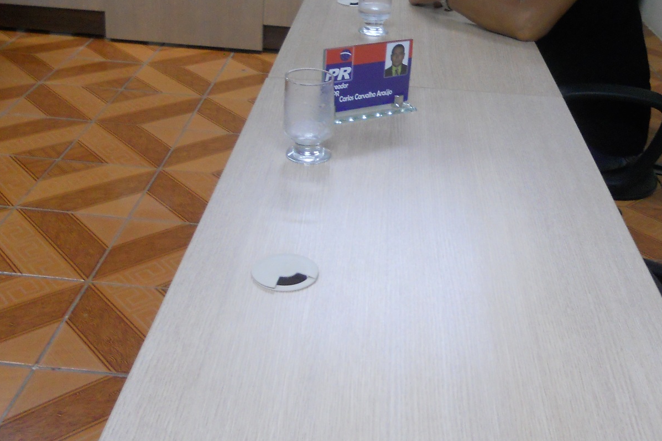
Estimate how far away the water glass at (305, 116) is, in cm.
124.4
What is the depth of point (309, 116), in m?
1.209
